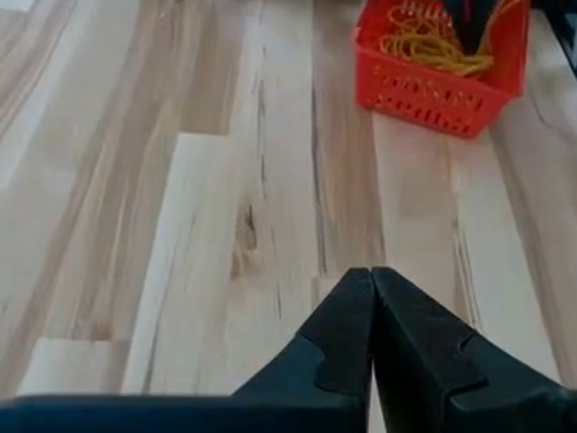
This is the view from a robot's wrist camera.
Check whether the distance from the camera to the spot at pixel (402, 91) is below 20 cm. no
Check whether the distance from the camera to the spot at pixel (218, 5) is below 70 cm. yes
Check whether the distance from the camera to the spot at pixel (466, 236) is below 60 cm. yes
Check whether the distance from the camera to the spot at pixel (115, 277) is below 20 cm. no
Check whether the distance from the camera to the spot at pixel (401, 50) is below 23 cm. no
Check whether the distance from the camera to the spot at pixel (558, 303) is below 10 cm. no
